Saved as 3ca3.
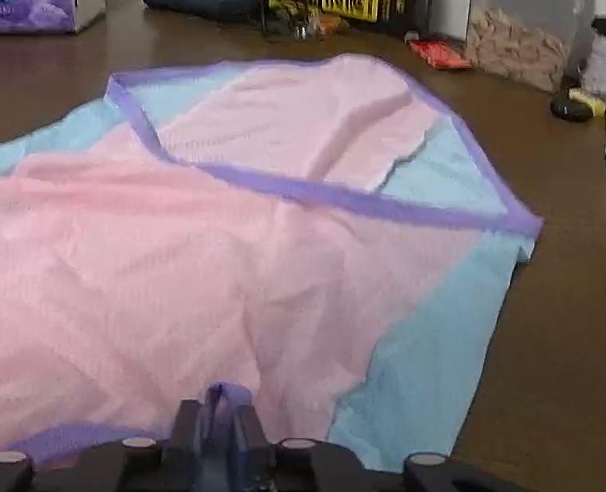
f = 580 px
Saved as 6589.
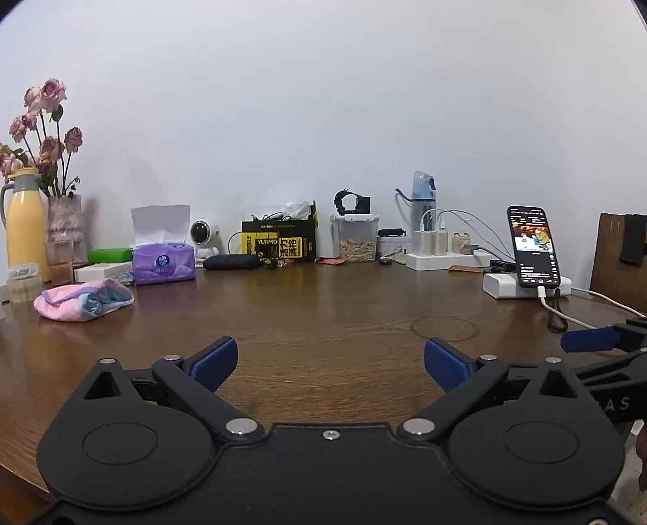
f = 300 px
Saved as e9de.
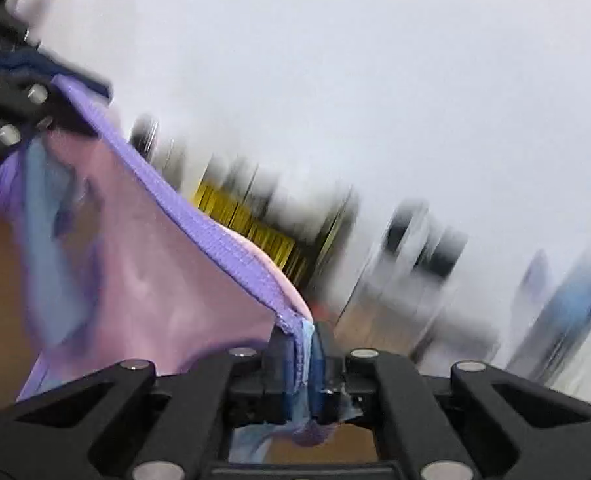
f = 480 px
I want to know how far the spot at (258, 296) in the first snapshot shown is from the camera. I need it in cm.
about 22.4 centimetres
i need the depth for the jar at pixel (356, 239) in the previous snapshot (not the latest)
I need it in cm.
about 79.2 centimetres
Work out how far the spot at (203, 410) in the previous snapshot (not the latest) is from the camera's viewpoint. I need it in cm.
about 6.3 centimetres
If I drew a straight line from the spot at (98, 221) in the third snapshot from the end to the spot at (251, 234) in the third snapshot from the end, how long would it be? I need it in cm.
about 6.9 centimetres
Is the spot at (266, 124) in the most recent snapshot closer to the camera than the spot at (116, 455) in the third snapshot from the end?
no
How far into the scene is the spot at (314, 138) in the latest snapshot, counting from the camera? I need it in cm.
about 67.5 centimetres
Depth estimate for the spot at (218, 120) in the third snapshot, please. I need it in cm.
about 72.4 centimetres
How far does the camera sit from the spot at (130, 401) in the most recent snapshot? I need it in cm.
about 7.7 centimetres
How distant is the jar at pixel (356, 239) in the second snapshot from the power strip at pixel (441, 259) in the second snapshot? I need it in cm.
about 23.4 centimetres
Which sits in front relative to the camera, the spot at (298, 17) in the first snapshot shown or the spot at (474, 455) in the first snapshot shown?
the spot at (474, 455) in the first snapshot shown
